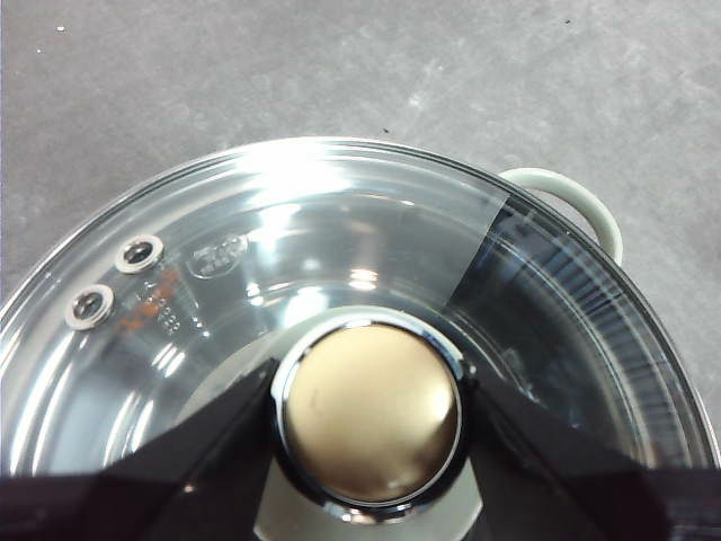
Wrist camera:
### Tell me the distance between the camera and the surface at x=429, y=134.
40.7 centimetres

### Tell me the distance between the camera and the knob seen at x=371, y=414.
11.1 centimetres

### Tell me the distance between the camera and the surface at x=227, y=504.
10.2 centimetres

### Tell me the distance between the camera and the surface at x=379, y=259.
23.6 centimetres

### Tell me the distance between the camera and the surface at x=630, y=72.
45.7 centimetres

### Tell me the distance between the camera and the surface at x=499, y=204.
22.1 centimetres

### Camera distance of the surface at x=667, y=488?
7.1 centimetres

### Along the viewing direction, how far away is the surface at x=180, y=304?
21.2 centimetres

